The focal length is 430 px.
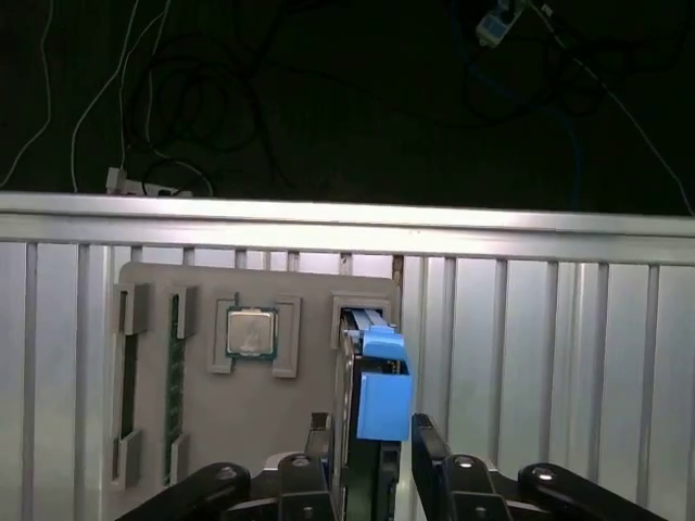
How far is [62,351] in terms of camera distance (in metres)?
0.325

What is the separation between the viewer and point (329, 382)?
320 mm

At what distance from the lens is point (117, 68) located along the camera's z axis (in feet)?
3.798

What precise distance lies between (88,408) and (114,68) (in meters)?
1.140

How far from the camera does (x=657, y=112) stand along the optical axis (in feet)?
3.830

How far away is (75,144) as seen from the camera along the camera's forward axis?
1.163m

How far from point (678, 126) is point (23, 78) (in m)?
1.803

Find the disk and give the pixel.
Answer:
(380, 396)

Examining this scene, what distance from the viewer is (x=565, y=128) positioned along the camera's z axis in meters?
1.164

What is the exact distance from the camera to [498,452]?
0.332 meters

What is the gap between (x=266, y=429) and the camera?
32.2 centimetres

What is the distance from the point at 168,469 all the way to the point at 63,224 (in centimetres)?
19.9

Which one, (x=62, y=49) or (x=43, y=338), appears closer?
(x=43, y=338)

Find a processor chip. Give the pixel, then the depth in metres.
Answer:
(251, 332), 0.307 metres

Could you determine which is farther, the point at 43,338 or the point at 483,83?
the point at 483,83

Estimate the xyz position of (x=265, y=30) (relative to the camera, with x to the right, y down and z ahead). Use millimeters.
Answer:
(-221, -633, 1146)

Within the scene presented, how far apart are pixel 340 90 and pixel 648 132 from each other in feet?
2.810

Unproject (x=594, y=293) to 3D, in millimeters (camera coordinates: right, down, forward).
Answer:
(192, 21, 331)

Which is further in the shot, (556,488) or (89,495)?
(89,495)

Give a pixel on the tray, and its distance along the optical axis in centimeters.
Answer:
(249, 434), 32.2 centimeters
